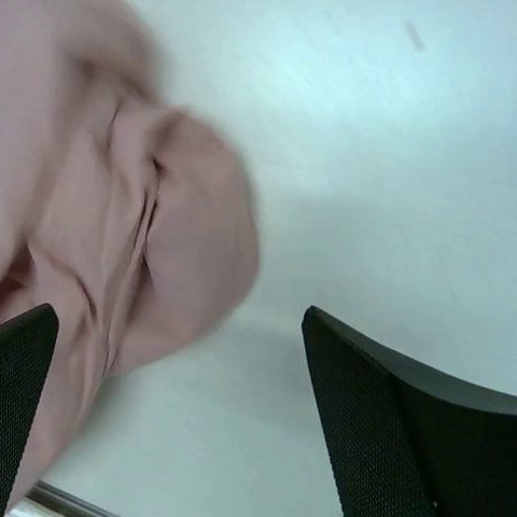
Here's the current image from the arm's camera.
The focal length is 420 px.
How close are the fingertips to the grey strip, distance-wise?
(A) 26 centimeters (B) 70 centimeters (C) 43 centimeters
(C) 43 centimeters
